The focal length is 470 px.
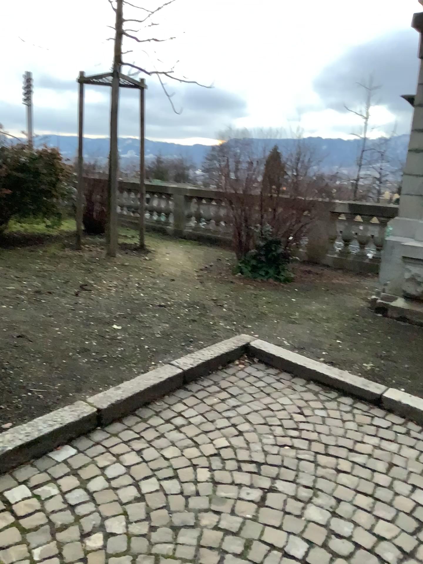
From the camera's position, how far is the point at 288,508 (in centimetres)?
208

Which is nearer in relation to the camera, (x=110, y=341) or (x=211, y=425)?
(x=211, y=425)

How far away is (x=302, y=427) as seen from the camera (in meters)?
2.73

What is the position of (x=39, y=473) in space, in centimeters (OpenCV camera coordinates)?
(-80, 93, 219)

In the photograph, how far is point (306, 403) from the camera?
301 centimetres

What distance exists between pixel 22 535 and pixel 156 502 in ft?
1.82

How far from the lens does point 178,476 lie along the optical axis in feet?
7.39

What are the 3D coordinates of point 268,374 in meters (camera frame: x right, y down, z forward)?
(0.42, 0.72, 3.40)

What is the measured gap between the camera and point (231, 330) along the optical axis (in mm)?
3938

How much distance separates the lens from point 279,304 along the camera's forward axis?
4676 millimetres

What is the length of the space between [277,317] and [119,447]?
224 centimetres

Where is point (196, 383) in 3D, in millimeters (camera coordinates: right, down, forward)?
(-100, 736, 3186)

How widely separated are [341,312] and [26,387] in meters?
2.97

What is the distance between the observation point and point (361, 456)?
2490 millimetres

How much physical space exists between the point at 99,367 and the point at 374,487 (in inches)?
70.5

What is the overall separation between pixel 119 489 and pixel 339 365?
6.19 ft

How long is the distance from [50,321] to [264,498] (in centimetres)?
228

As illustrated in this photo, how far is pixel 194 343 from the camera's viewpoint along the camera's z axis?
11.8ft

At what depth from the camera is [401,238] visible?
4.70m
